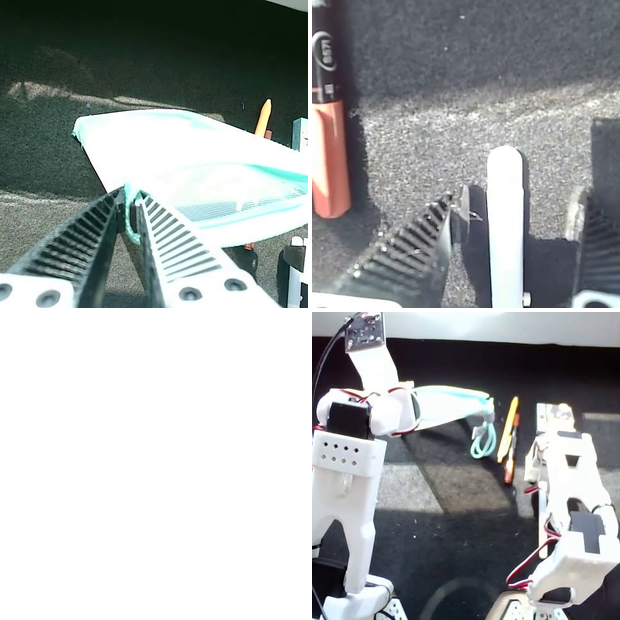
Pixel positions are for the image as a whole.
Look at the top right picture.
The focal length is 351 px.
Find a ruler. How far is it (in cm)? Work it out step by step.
Position in the image: (505, 272)
Edges: (488, 242), (523, 240)
Span in the image = √((523 − 488)² + (242 − 240)²) = 35 px
Real span ≈ 1.3 cm
Distance from the camera = focal length × real span / span in the image = 351 × 1.3 / 35 = 13.0 cm
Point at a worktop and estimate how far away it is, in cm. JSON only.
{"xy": [585, 37], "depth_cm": 11.5}
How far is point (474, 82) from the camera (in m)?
0.121
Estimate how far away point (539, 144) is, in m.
0.127
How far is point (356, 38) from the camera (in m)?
0.118
